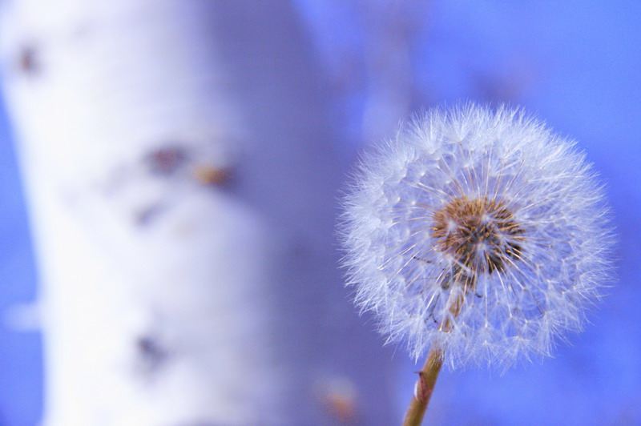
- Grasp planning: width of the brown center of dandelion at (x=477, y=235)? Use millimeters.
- Something like 15 millimeters.
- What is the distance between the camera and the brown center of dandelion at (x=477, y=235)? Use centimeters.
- Maybe 12.7 centimeters.
